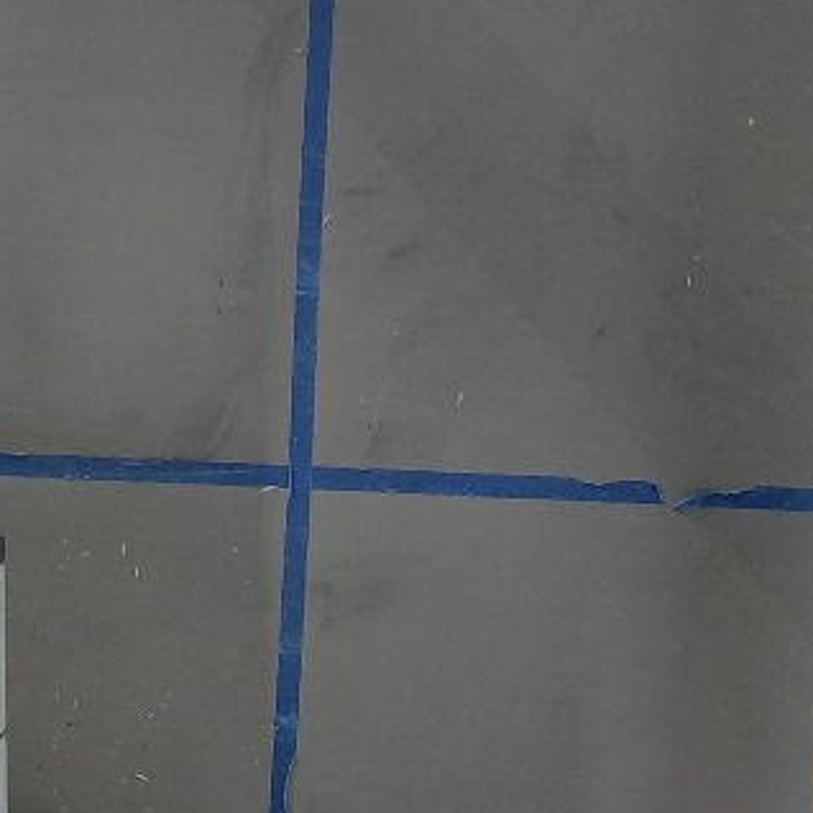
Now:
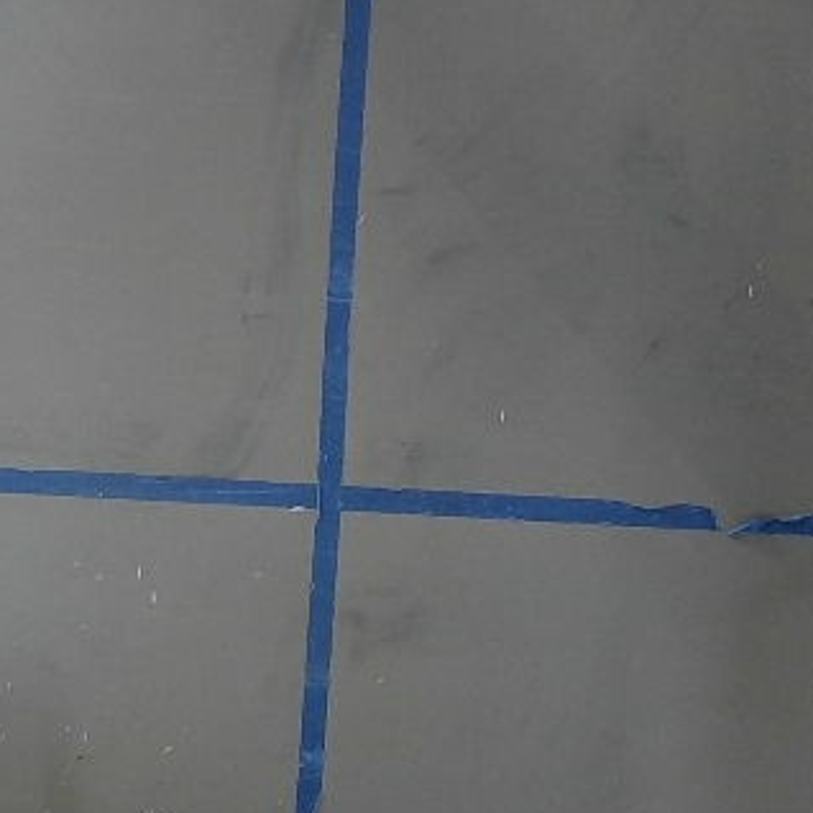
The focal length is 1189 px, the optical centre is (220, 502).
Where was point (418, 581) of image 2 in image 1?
[383, 554]
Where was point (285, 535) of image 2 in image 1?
[259, 513]
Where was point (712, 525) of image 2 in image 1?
[656, 499]
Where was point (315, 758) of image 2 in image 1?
[289, 721]
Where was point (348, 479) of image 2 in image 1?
[317, 460]
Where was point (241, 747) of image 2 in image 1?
[220, 712]
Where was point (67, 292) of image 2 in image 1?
[54, 288]
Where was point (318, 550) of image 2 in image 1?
[290, 527]
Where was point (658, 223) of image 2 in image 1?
[602, 219]
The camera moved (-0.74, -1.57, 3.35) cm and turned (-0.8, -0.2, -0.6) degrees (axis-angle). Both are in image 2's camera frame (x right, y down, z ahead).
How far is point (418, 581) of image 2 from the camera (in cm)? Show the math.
Match in image 1: (383, 554)
Lens distortion: small
Corrected for the turn = (383, 554) rotated by (0.8, 0.2, 0.6) degrees = (387, 539)
Shift in y = 539 - 581 = -42 px
Pixels from centre = 539 - 502 = 37 px
Depth = (focal length * move down - pixels from centre * move ahead) / shift = (1189 * (-1.57) - 37 * 3.35) / (-42) = (-1866.73 - 123.95) / (-42) = -1990.68 / (-42) = 47.4 cm
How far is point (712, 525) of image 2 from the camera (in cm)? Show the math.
Match in image 1: (656, 499)
Lens distortion: small
Corrected for the turn = (656, 499) rotated by (0.8, 0.2, 0.6) degrees = (661, 487)
Shift in x = 661 - 712 = -51 px
Pixels from centre = 661 - 220 = 441 px
Depth = (focal length * move right - pixels from centre * move ahead) / shift = (1189 * (-0.74) - 441 * 3.35) / (-51) = (-879.86 - 1477.35) / (-51) = -2357.21 / (-51) = 46.2 cm
